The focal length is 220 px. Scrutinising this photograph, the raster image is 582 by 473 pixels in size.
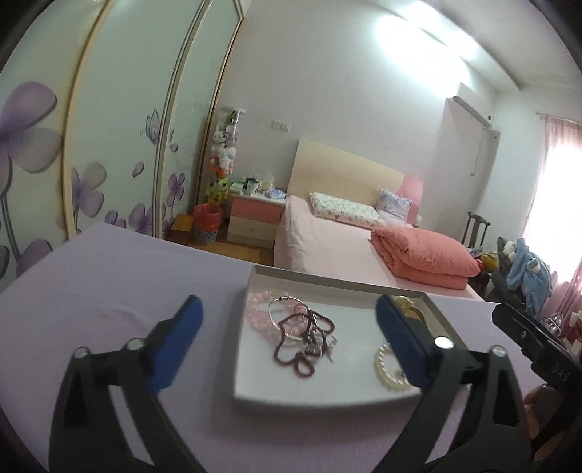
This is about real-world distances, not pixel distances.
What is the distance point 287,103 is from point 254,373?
2182mm

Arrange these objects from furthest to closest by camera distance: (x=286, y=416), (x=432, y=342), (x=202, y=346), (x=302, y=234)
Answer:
(x=302, y=234) → (x=202, y=346) → (x=286, y=416) → (x=432, y=342)

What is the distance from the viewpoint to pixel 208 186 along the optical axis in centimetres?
199.5

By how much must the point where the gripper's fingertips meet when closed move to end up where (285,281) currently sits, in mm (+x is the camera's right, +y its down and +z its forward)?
(-7, 30, 201)

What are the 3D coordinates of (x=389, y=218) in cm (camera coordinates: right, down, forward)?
(96.5, -18.3, 201.3)

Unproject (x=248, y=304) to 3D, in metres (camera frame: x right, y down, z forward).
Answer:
(-0.053, 0.084, 0.272)

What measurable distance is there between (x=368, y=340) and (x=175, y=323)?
26.9cm

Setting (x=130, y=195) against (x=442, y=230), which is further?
(x=442, y=230)

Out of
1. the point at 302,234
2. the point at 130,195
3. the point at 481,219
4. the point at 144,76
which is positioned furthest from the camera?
the point at 481,219

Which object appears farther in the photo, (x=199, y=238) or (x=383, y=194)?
(x=383, y=194)

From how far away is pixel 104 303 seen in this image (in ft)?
0.651

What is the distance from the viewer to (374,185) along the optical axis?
2142 mm

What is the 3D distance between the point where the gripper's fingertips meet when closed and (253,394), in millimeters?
124

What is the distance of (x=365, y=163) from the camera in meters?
2.063

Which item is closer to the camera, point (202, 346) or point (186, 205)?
point (202, 346)

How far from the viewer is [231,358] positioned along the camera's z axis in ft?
0.670

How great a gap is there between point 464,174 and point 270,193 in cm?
250.8

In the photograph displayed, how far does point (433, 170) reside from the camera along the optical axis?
7.077 feet

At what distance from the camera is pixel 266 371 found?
7.84 inches

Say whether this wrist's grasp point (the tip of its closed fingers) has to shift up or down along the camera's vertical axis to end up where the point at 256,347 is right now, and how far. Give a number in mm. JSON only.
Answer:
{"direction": "down", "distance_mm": 87}

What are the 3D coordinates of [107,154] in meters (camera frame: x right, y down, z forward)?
(-0.789, -0.360, 0.673)

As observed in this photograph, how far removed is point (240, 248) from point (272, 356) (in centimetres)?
174.7

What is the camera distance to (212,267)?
1.133ft

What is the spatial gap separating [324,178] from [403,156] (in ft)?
3.118

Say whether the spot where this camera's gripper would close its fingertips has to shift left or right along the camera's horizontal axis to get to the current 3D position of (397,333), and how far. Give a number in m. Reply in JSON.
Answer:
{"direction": "right", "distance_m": 0.048}

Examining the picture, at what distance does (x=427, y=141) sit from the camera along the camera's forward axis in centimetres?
202.5

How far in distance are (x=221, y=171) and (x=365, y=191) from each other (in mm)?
1413
